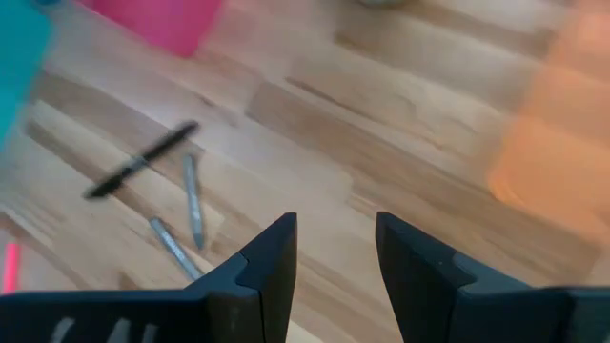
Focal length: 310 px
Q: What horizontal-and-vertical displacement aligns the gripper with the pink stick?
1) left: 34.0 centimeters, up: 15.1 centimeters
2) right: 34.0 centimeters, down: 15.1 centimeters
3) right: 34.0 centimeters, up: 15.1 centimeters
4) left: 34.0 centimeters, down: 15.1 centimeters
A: 4)
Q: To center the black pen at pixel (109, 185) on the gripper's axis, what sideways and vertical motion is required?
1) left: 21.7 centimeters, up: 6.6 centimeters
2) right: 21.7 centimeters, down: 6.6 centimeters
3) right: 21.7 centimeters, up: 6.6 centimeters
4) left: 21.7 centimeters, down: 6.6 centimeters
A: 4)
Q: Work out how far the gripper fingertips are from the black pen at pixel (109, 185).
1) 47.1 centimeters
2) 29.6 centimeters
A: 2)
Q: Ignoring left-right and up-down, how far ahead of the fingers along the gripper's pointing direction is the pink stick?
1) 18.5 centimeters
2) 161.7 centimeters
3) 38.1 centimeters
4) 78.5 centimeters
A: 1)
